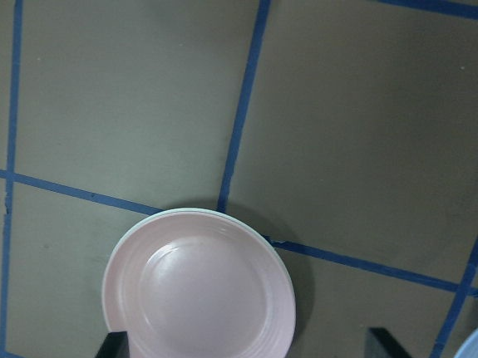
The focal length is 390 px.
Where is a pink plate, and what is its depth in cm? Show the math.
Position in the image: (198, 288)
Opposite edges: (103, 303), (294, 303)
Apparent size = 294 - 103 = 191 px
True size ≈ 20.1 cm
Depth = focal length * true size / apparent size = 390 * 20.1 / 191 = 41.0 cm
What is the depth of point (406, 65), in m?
0.337
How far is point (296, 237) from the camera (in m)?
0.392
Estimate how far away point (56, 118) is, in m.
0.410
